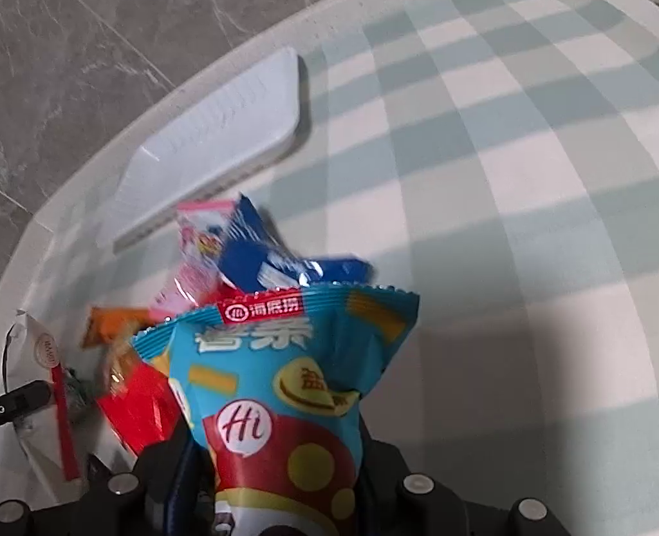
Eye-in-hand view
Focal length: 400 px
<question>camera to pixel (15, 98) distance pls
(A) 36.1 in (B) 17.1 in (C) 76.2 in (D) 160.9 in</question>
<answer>(B) 17.1 in</answer>
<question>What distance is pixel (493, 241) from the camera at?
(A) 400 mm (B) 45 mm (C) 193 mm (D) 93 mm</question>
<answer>(C) 193 mm</answer>
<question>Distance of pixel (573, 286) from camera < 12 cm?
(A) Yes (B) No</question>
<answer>(B) No</answer>
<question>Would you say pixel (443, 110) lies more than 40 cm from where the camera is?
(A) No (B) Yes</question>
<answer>(A) No</answer>
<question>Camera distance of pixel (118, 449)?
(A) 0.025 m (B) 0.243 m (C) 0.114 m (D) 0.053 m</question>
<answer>(B) 0.243 m</answer>
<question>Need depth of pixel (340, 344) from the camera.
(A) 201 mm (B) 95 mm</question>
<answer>(B) 95 mm</answer>
